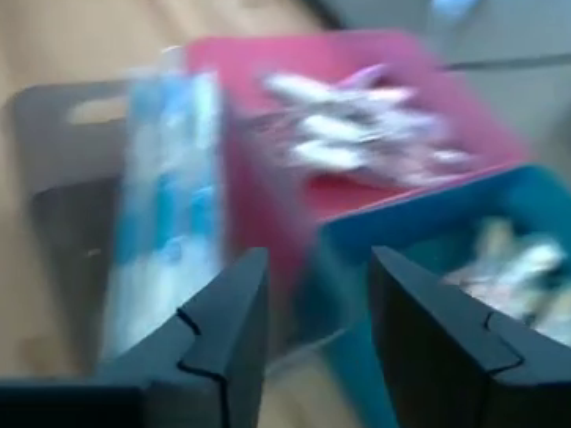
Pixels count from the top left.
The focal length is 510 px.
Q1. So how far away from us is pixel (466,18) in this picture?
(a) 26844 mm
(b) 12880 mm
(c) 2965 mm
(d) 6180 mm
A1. c

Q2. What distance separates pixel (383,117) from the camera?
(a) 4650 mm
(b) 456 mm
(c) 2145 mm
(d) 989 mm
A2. b

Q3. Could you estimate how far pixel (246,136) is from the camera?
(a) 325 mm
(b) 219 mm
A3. a

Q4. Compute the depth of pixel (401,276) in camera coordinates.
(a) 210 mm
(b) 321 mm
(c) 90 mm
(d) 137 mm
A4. c

